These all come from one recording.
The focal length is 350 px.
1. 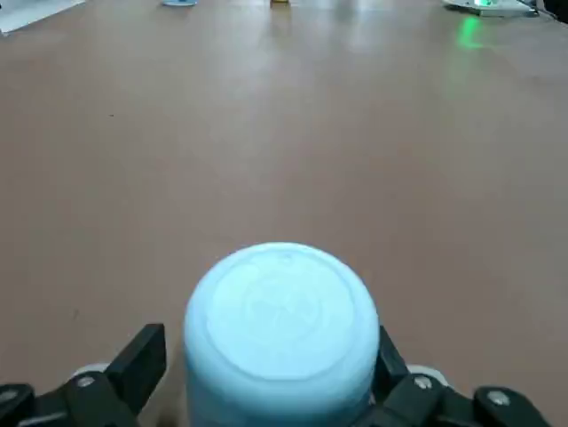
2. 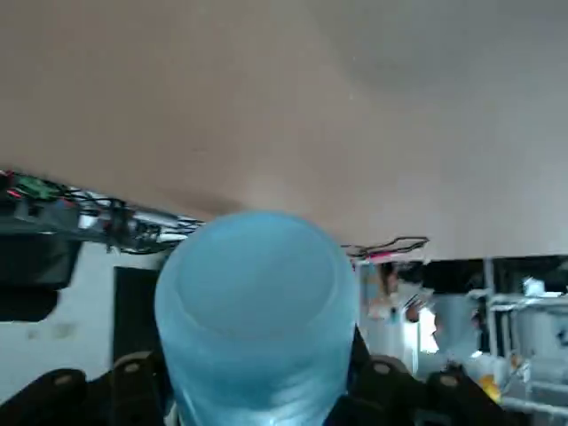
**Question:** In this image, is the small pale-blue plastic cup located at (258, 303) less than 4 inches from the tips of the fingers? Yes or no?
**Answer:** yes

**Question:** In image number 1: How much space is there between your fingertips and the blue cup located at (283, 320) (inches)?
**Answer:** 2.3 inches

